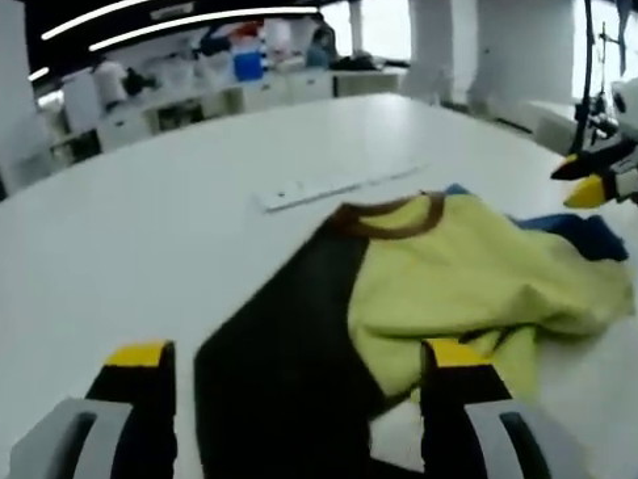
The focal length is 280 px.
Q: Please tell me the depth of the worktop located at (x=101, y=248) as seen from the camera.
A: 10.6 inches.
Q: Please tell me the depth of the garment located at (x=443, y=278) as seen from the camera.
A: 8.6 inches.
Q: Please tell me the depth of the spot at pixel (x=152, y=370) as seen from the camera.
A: 3.0 inches.
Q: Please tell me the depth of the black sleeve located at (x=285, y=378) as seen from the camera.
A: 5.8 inches.
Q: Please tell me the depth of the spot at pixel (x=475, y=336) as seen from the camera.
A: 6.4 inches.
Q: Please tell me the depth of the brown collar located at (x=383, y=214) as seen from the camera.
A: 11.5 inches.
